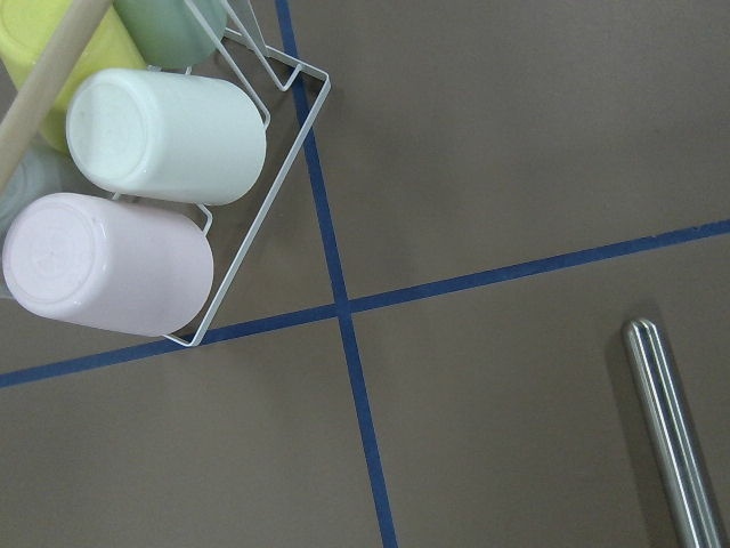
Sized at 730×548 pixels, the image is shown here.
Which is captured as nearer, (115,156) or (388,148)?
(115,156)

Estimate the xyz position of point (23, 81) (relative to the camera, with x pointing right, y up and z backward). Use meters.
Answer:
(-0.167, 0.095, -0.257)

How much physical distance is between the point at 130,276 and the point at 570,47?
357mm

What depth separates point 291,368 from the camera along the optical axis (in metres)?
0.385

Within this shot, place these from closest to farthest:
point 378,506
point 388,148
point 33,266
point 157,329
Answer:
point 33,266 → point 157,329 → point 378,506 → point 388,148

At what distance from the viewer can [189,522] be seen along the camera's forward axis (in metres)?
0.373

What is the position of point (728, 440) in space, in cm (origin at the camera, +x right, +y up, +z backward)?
(25.2, -11.3, -36.6)

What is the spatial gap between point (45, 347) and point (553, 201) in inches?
15.45

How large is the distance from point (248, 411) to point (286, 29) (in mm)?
295

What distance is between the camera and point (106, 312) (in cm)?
24.9

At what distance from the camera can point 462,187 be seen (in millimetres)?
397

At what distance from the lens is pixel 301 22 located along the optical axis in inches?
16.46

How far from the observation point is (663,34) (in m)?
0.405

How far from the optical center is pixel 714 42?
0.403 metres

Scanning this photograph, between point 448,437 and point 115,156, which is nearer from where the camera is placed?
point 115,156

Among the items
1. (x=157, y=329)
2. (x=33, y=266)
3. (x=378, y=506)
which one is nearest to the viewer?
(x=33, y=266)

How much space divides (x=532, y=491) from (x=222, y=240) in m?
0.285

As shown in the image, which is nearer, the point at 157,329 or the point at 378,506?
the point at 157,329

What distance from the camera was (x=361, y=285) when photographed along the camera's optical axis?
0.390m

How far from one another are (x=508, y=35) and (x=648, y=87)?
113 millimetres

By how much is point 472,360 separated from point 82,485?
294mm

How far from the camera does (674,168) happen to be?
392 mm

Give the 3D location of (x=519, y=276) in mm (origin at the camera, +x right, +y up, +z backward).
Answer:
(112, 0, -387)
